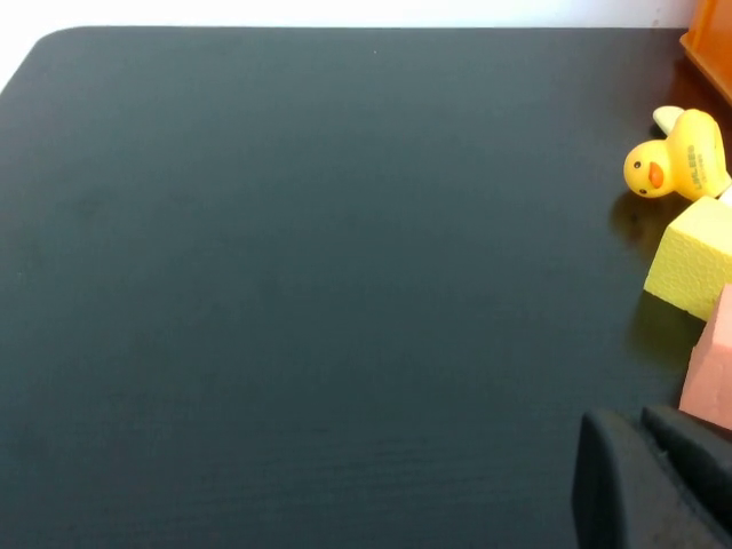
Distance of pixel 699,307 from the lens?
The z-distance from the camera to pixel 699,307 is 298 mm.
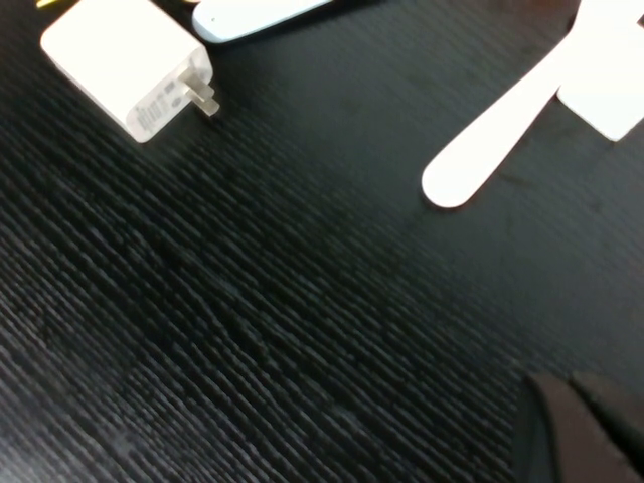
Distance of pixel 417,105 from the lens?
The z-distance from the camera to pixel 417,105 is 279 mm.
